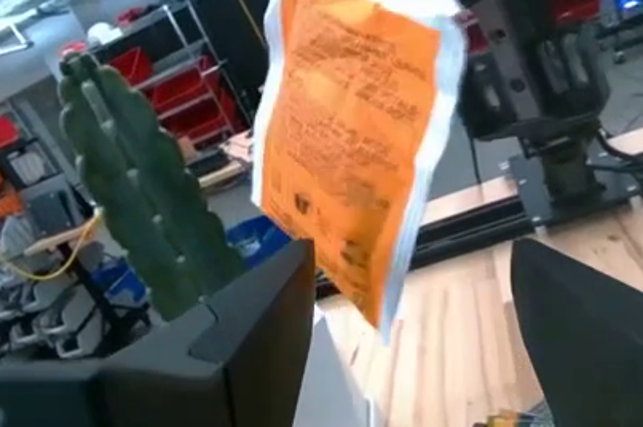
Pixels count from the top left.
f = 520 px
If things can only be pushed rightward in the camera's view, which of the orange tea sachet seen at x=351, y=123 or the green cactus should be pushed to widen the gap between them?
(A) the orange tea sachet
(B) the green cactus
A
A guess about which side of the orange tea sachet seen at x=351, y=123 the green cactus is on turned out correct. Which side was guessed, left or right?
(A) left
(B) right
A
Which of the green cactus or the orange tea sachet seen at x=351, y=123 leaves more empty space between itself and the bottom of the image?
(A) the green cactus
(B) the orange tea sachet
B
